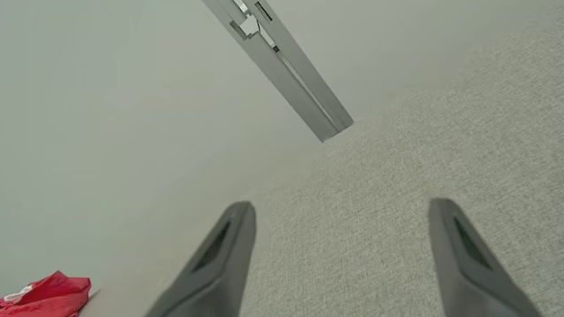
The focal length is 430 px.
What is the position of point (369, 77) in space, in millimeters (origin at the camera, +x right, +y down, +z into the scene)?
(151, -139, 742)

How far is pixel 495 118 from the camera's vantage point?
0.302 metres

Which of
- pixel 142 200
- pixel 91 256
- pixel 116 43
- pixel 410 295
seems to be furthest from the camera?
pixel 91 256

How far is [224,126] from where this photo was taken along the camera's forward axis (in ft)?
2.681

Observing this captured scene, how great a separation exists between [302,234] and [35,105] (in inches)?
26.76

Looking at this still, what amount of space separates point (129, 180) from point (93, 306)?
348 millimetres

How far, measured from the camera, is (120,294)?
1.798ft

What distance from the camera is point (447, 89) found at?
1.270 feet

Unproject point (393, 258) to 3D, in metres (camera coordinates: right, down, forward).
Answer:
(0.070, 0.064, 0.266)

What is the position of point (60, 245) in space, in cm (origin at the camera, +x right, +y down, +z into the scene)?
(-49.5, 19.7, 100.9)

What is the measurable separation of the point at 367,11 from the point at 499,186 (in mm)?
503

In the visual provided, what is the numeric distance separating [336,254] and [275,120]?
51.6 cm

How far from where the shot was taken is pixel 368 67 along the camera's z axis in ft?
2.409

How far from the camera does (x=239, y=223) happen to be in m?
0.099

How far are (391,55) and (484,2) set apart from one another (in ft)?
0.536

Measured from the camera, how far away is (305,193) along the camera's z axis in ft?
1.344

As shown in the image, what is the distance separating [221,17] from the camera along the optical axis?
71.7cm

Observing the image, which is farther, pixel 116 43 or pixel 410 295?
pixel 116 43

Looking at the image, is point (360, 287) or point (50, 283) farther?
point (50, 283)

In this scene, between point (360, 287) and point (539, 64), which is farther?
point (539, 64)

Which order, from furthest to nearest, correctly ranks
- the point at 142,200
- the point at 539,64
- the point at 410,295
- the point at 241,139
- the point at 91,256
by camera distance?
the point at 91,256 → the point at 142,200 → the point at 241,139 → the point at 539,64 → the point at 410,295

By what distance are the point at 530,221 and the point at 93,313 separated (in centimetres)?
53.1

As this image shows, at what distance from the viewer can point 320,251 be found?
1.050 feet
